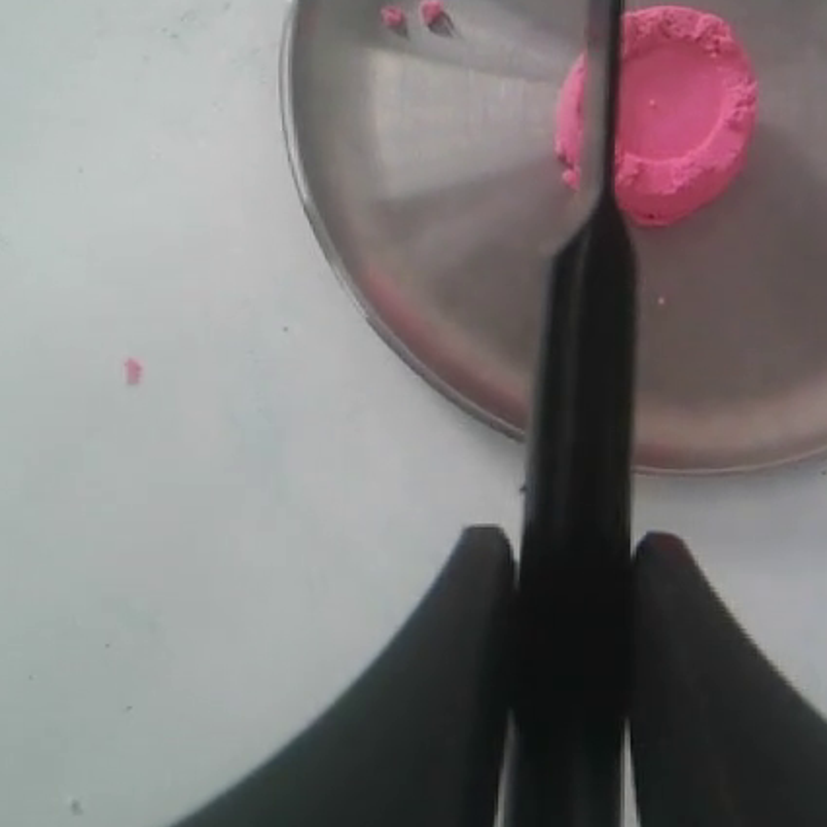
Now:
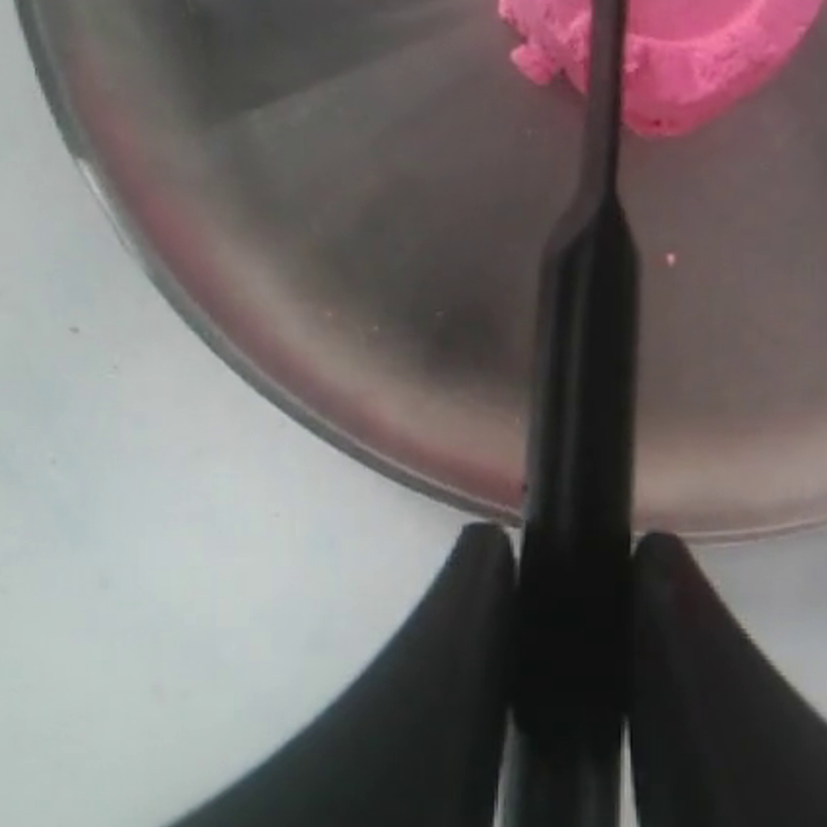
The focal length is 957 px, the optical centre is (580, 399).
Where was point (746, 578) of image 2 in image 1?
[712, 520]
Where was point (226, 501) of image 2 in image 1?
[368, 438]
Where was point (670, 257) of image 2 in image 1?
[660, 300]
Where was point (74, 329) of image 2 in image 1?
[288, 325]
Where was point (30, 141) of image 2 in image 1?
[278, 215]
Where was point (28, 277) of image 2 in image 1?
[265, 293]
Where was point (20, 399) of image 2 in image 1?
[248, 365]
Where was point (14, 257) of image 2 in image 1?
[258, 281]
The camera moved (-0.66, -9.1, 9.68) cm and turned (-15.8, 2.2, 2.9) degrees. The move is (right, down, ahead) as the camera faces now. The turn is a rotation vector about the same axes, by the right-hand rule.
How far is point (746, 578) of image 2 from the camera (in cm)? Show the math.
In image 1: (712, 520)
Lens distortion: small
Corrected for the turn = (712, 520) rotated by (15.8, -2.2, -2.9) degrees = (674, 249)
Disparity in y = 249 − 578 = -329 px
Pixels from centre = 249 − 399 = -150 px
Depth = (focal length × move down − pixels from centre × move ahead) ÷ disparity = (957 × (-9.1) − (-150) × 9.68) ÷ (-329) = (-8708.7 − (-1452)) ÷ (-329) = -7256.7 ÷ (-329) = 22.1 cm
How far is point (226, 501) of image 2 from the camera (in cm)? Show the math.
In image 1: (368, 438)
Lens distortion: small
Corrected for the turn = (368, 438) rotated by (15.8, -2.2, -2.9) degrees = (318, 181)
Disparity in y = 181 − 501 = -320 px
Pixels from centre = 181 − 399 = -218 px
Depth = (focal length × move down − pixels from centre × move ahead) ÷ disparity = (957 × (-9.1) − (-218) × 9.68) ÷ (-320) = (-8708.7 − (-2110.24)) ÷ (-320) = -6598.46 ÷ (-320) = 20.6 cm
